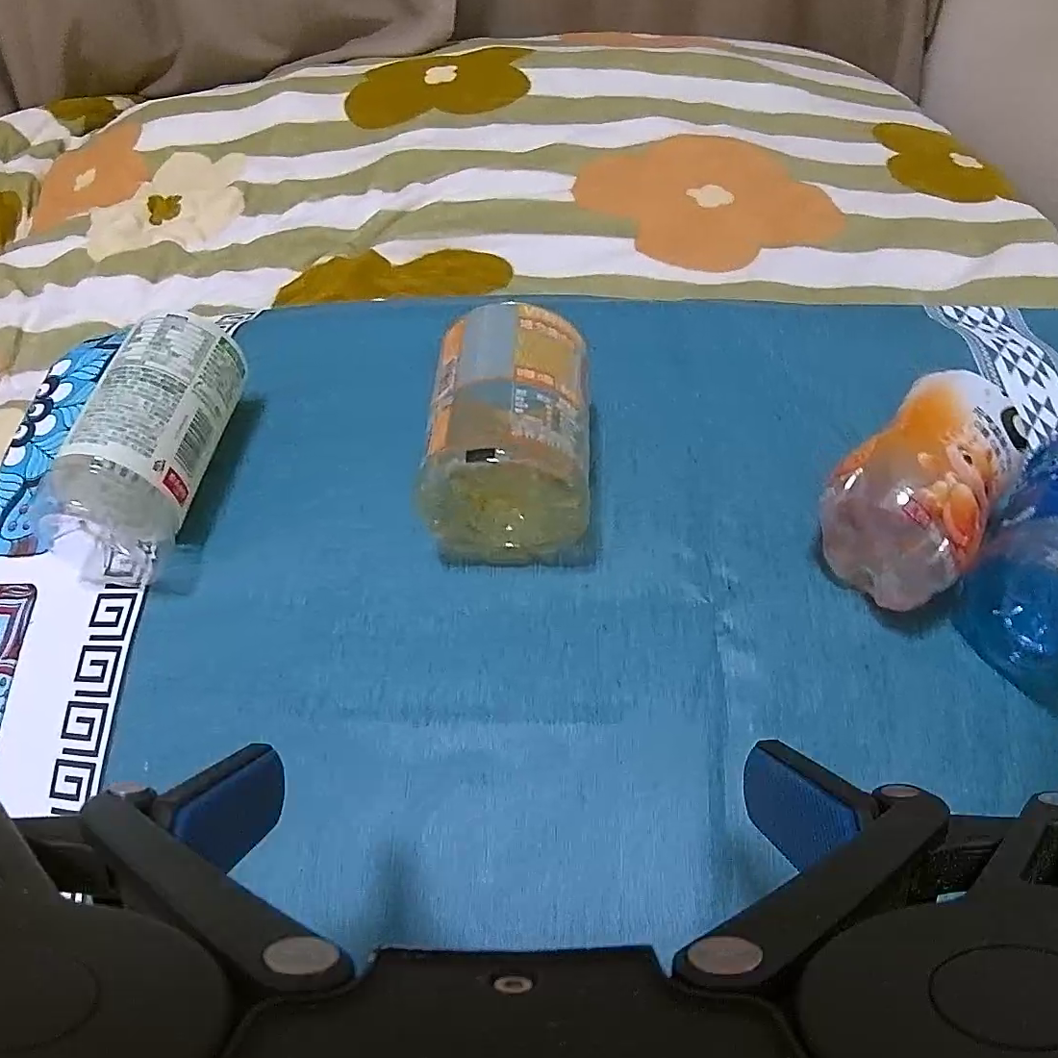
Were the wrist camera rolled upside down about its lens axis, would the yellow cup at <510, 443> show up to the left or right of the blue cup at <1053, 573>?
right
In the camera image, is it false that the yellow cup at <510, 443> isn't on the orange cup at <919, 491>'s left?
yes
